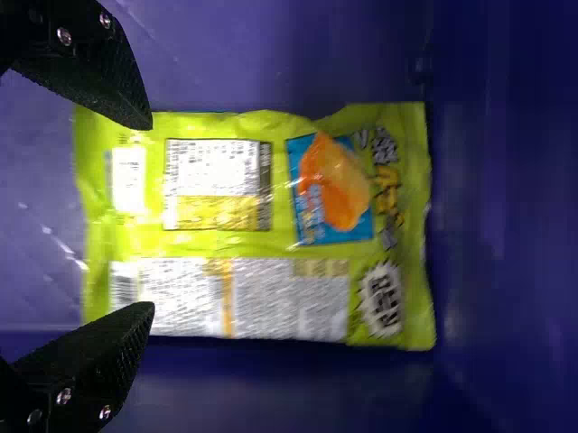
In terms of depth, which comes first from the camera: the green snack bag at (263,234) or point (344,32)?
It's the green snack bag at (263,234).
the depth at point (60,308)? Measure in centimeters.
I'd say 26.8 cm.
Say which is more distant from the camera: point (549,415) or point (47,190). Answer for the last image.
point (47,190)
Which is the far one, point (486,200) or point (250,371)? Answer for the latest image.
It's point (250,371).
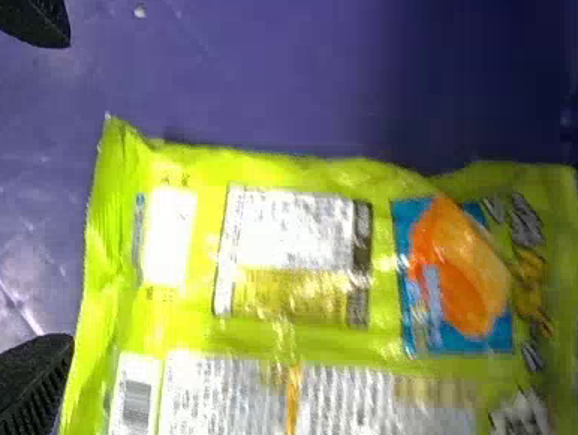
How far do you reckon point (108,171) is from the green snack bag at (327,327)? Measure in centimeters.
Approximately 12.1 cm.
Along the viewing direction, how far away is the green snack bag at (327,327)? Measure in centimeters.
About 25.1 cm from the camera.
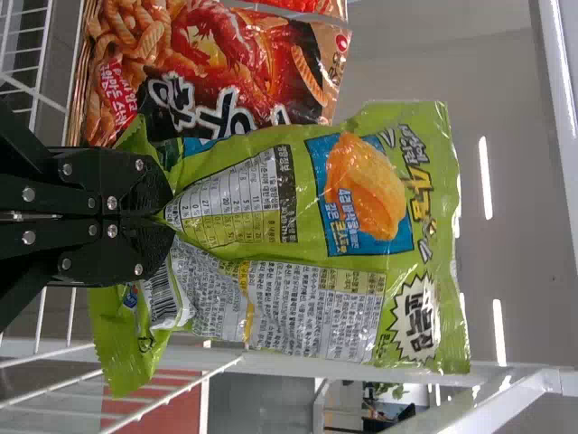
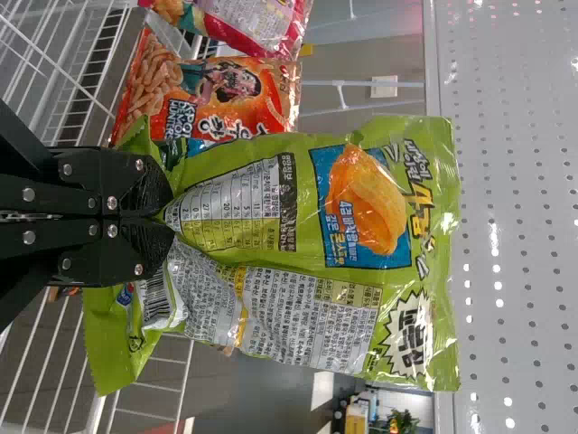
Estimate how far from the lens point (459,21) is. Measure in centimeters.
45.4 cm or so.
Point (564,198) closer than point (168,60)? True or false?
true
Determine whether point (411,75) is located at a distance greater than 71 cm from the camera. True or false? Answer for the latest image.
true
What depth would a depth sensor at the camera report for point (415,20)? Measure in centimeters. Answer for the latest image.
That's 175.1 cm.
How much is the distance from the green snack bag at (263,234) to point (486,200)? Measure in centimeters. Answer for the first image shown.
The distance is about 12.7 cm.
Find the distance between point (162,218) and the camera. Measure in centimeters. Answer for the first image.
I'd say 22.0 cm.
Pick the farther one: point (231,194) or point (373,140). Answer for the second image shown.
My answer is point (373,140).
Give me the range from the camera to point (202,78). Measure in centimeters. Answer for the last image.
41.9 cm, roughly.
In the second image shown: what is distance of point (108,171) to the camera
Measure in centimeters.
The camera is 27.1 cm from point (108,171).
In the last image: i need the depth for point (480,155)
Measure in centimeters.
Around 38.0 cm.
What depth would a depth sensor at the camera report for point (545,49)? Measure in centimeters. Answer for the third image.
27.9 cm or so.
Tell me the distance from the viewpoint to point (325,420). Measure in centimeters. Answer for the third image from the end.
Roughly 24.7 cm from the viewpoint.
